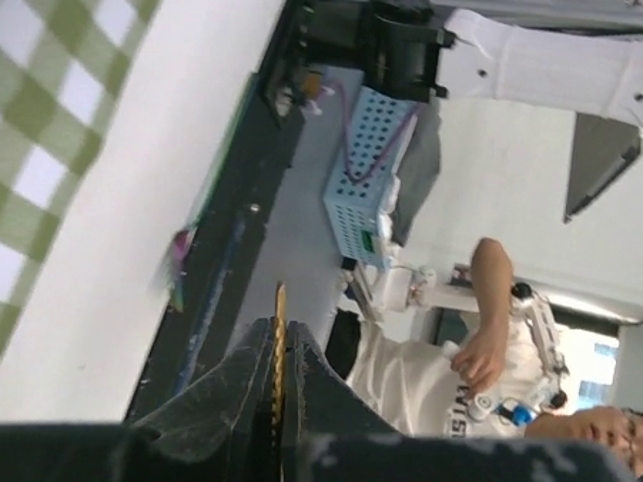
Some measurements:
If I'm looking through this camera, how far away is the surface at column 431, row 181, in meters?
The surface at column 431, row 181 sits about 0.886 m away.

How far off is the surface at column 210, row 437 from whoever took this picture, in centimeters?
I'd say 7.0 cm.

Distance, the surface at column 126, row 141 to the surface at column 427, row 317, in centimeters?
That's roughly 206.6 cm.

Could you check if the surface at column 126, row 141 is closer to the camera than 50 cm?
yes

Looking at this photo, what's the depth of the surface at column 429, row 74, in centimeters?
I'd estimate 49.6 cm.

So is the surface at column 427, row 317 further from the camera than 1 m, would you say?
yes

